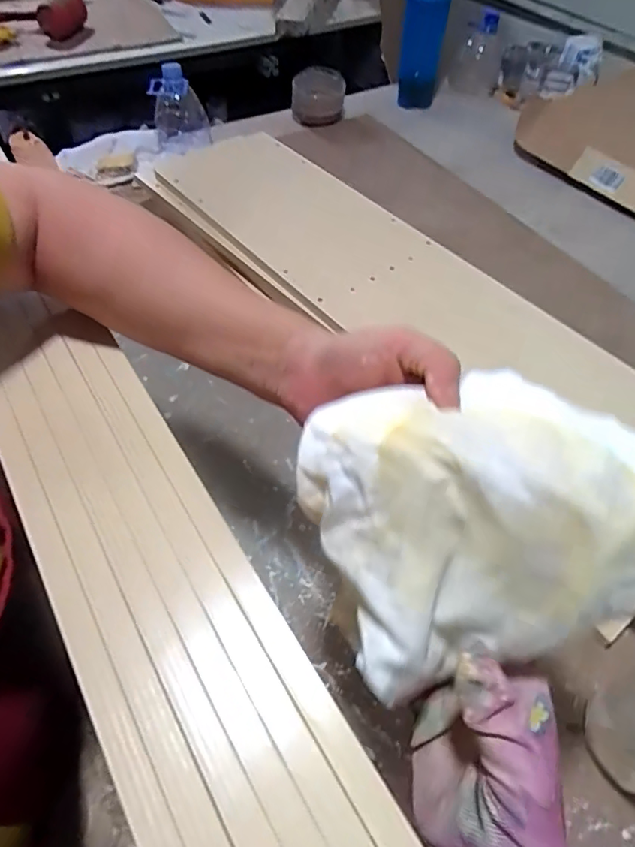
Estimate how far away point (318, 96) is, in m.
0.960
